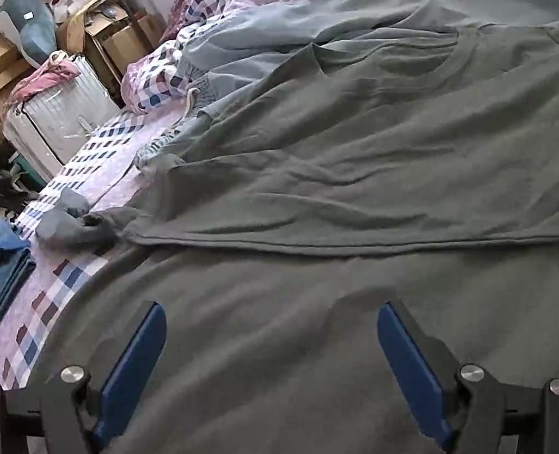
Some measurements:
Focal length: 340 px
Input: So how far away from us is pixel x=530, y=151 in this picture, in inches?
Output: Approx. 6.6 in.
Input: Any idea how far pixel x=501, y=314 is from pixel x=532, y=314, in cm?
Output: Approx. 1.6 cm.
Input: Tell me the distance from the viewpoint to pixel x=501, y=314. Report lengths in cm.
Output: Approx. 12.5 cm.
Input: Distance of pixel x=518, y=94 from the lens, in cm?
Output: Approx. 19.6 cm.
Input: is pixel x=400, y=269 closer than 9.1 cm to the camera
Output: Nope.
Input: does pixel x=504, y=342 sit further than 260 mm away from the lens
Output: Nope.
